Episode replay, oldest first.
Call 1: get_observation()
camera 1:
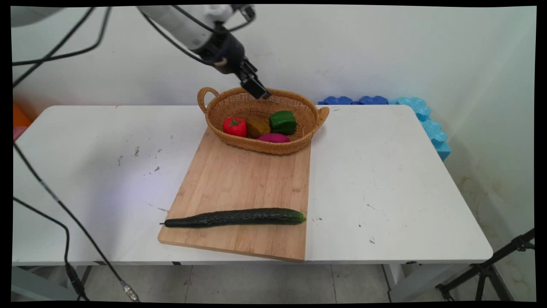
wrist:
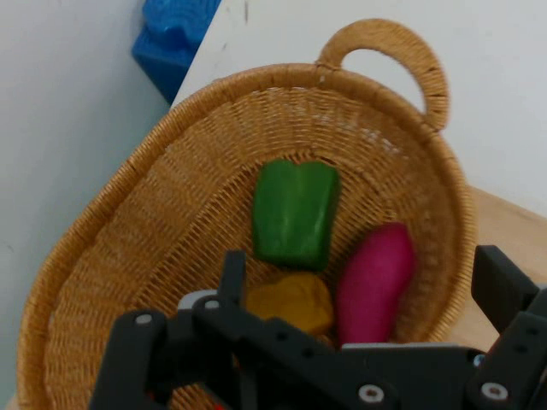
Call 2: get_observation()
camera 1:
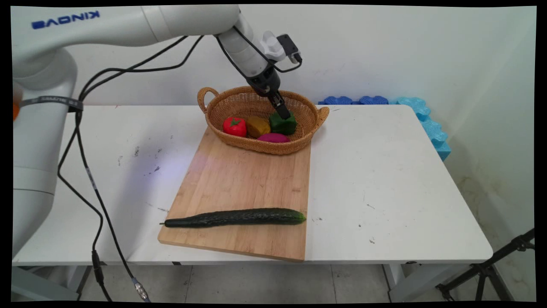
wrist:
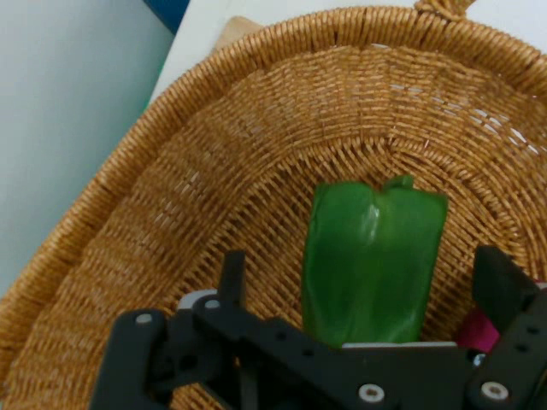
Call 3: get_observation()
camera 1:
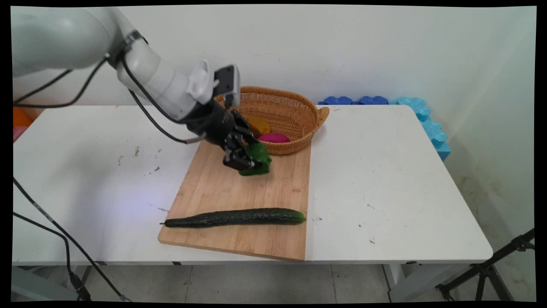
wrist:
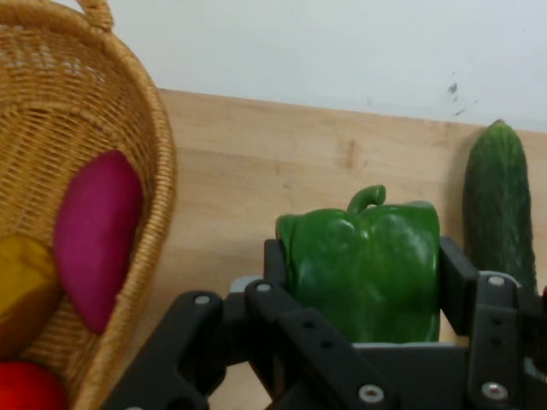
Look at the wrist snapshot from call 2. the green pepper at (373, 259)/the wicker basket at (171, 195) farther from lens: The wicker basket.
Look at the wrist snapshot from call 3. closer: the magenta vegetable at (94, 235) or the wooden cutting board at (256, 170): The magenta vegetable.
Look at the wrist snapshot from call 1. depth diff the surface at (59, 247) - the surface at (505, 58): -9.2 cm.
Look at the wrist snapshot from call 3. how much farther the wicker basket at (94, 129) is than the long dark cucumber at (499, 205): 7.7 cm.
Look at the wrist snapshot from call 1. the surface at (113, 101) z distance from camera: 67.9 cm.
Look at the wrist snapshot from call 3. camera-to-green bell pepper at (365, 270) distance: 17.3 cm.
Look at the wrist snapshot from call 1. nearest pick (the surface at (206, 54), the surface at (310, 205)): The surface at (310, 205).
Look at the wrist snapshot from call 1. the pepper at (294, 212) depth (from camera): 37.6 cm.
